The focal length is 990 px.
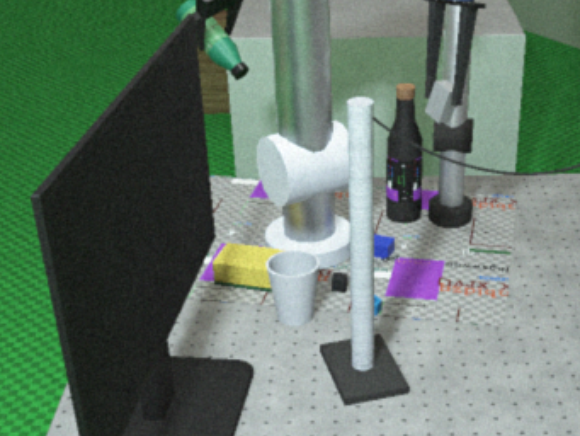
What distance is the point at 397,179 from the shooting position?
64.32 inches

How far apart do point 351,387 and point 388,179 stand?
0.49m

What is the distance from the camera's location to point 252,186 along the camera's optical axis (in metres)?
1.82

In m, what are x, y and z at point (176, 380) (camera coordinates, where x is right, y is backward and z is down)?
(-0.148, -1.292, 0.212)

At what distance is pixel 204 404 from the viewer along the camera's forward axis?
124.4 cm

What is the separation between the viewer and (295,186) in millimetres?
1472

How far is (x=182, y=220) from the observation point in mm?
1245

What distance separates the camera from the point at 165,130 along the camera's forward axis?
3.819 feet

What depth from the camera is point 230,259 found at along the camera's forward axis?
1502mm

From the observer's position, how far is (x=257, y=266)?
148.0 cm

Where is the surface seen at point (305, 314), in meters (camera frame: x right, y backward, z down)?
(0.022, -1.399, 0.136)

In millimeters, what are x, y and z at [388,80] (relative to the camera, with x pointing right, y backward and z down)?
(291, -2933, -402)

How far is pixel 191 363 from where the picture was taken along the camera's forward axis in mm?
1324
